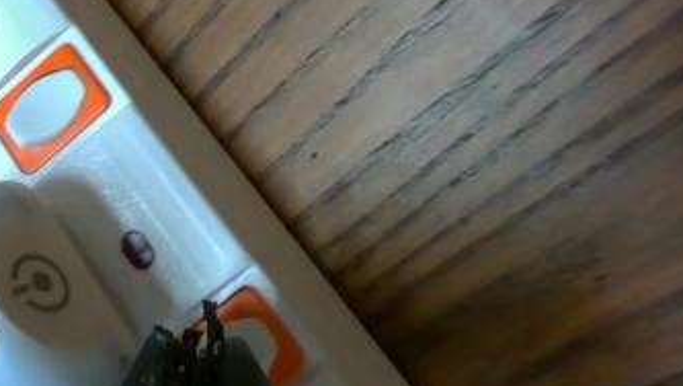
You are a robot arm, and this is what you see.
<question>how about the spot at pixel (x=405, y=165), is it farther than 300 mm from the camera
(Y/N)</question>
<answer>N</answer>
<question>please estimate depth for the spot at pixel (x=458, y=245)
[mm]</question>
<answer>119 mm</answer>
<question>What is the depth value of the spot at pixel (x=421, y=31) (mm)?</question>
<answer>113 mm</answer>
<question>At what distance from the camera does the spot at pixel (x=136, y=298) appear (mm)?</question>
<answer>110 mm</answer>
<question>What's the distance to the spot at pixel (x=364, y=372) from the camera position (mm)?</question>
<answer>115 mm</answer>
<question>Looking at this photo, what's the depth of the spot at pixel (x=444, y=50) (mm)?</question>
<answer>113 mm</answer>
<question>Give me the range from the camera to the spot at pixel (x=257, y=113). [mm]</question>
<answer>126 mm</answer>
